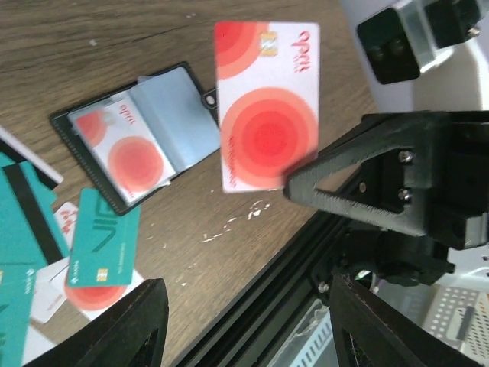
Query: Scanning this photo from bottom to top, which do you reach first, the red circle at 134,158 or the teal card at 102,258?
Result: the teal card
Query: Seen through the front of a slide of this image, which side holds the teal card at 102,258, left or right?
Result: left
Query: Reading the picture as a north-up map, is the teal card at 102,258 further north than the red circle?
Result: no
